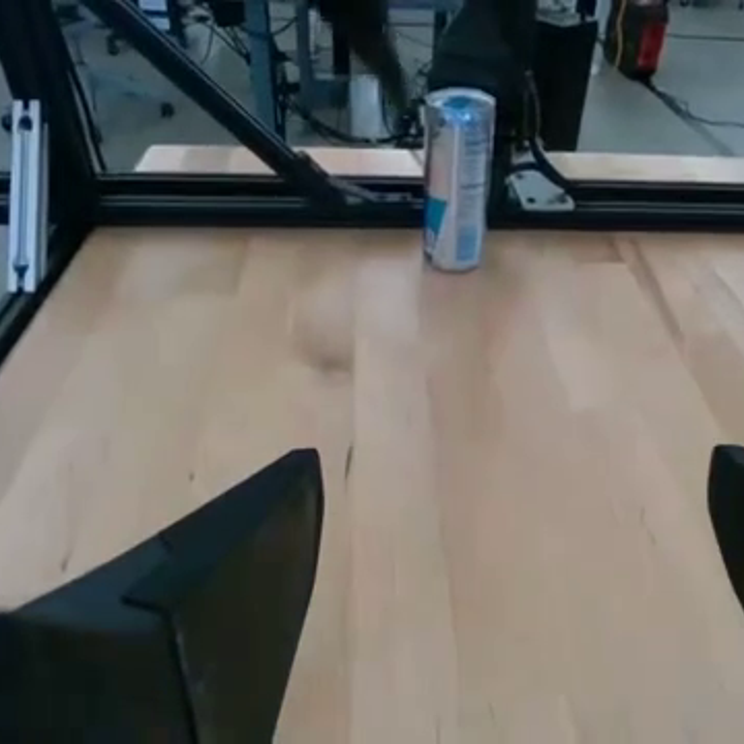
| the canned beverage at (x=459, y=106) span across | 48 mm. |
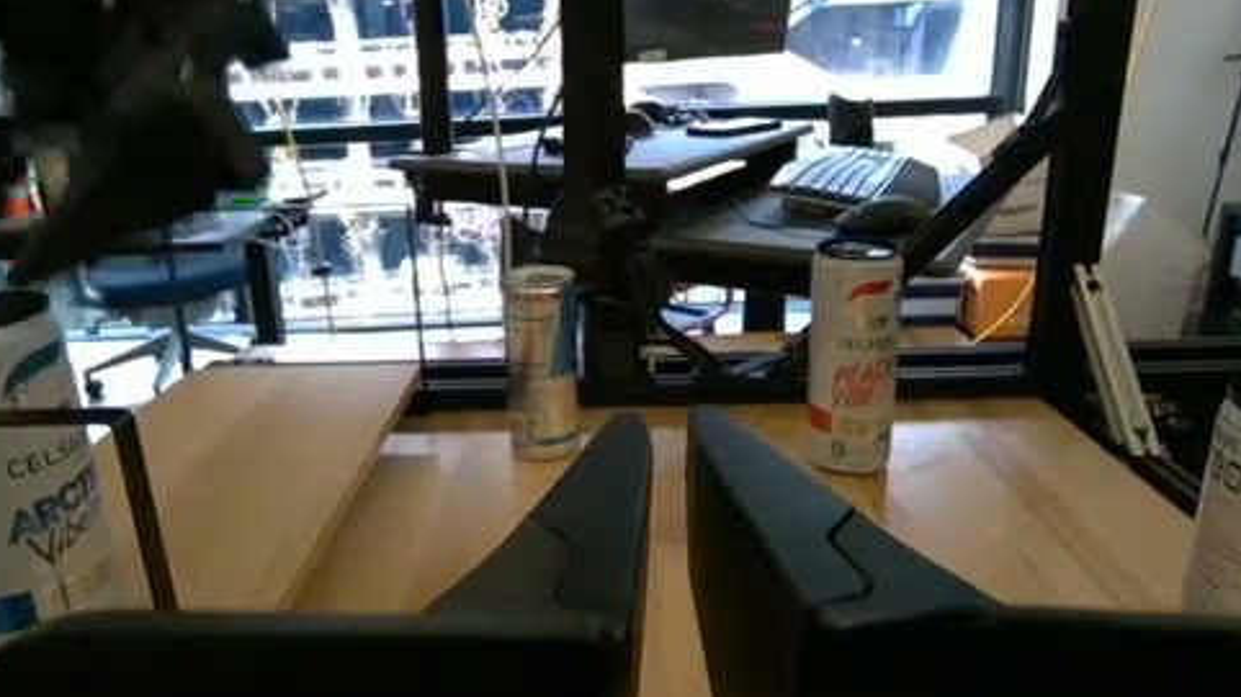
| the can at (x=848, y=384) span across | 56 mm. |
